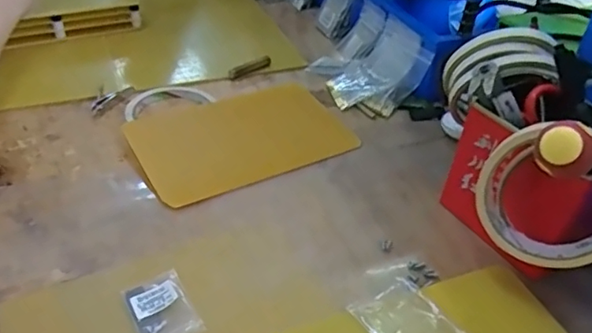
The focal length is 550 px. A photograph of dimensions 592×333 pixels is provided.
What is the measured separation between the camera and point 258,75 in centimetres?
62.4

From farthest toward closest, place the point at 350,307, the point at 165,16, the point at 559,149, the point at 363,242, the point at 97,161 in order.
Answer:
the point at 165,16 > the point at 97,161 > the point at 363,242 > the point at 350,307 > the point at 559,149

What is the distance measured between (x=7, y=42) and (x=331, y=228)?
42.9cm

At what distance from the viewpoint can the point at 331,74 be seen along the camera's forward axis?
0.636 metres

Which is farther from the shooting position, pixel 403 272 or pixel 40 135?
pixel 40 135

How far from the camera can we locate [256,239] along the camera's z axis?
16.60 inches

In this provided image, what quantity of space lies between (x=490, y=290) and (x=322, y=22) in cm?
43.3

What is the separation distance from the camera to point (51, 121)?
20.74 inches

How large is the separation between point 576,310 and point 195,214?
0.952 ft

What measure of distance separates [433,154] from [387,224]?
0.113 m

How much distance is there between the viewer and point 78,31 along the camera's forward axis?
25.69 inches

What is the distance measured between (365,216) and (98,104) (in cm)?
29.4

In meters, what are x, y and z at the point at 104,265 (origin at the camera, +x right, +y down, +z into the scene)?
(-0.143, 0.074, 0.397)

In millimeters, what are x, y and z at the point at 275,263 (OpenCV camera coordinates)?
(-16, 73, 407)

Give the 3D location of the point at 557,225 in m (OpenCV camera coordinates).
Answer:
(0.177, 0.041, 0.380)

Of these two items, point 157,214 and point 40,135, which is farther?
point 40,135

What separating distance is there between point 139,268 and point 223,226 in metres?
0.073

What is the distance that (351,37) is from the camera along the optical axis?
666 millimetres

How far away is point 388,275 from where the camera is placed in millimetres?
401

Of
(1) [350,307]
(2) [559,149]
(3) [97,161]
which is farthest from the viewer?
(3) [97,161]

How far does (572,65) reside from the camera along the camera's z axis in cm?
40.9

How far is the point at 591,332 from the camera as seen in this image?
0.377 meters
